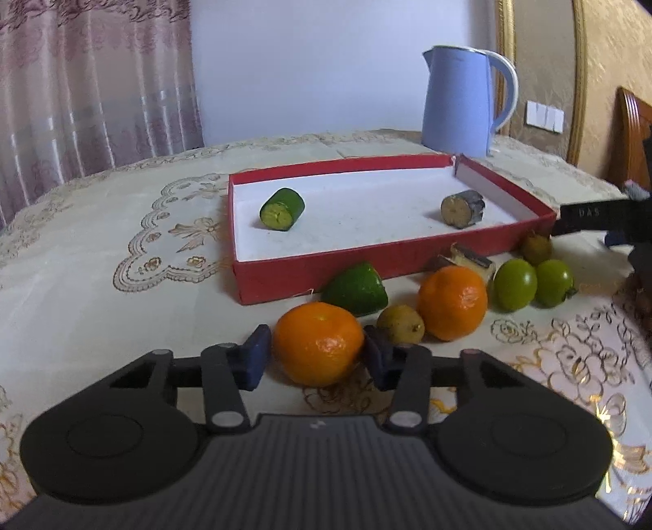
**Question:** how much deeper in the frame is the small yellow fruit @ column 400, row 324 than the mandarin @ column 318, row 347
(Unit: cm)
**Answer:** 2.9 cm.

**Question:** how much deeper in the frame is point column 205, row 184 than the red box @ column 326, row 277
(Unit: cm)
**Answer:** 20.3 cm.

**Question:** how much deeper in the frame is point column 298, row 16 than point column 351, row 199
(Unit: cm)
**Answer:** 57.0 cm.

**Question:** how much deeper in the frame is point column 278, row 29 than point column 264, row 226
(Unit: cm)
**Answer:** 65.5 cm.

**Question:** how much deeper in the frame is point column 164, row 55 than point column 149, row 241
(Unit: cm)
**Answer:** 64.4 cm.

